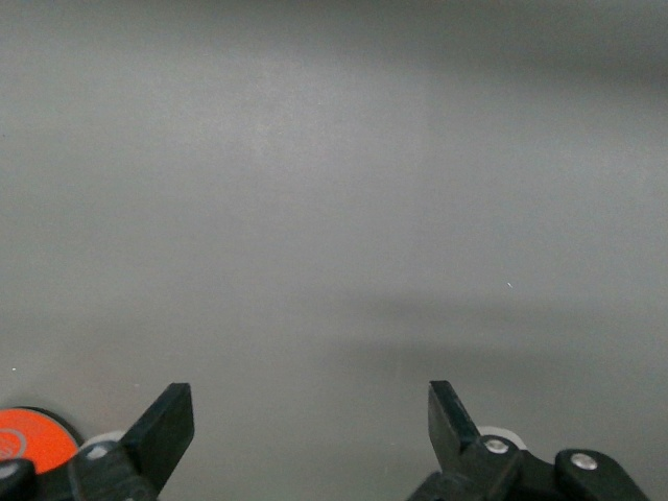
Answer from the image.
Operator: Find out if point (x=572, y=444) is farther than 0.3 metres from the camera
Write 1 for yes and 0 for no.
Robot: 1
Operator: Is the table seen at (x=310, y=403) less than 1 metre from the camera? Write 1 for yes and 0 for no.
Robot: 1
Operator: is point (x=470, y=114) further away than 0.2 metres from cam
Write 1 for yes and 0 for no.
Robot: 1
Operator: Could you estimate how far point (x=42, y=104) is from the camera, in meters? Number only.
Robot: 0.538
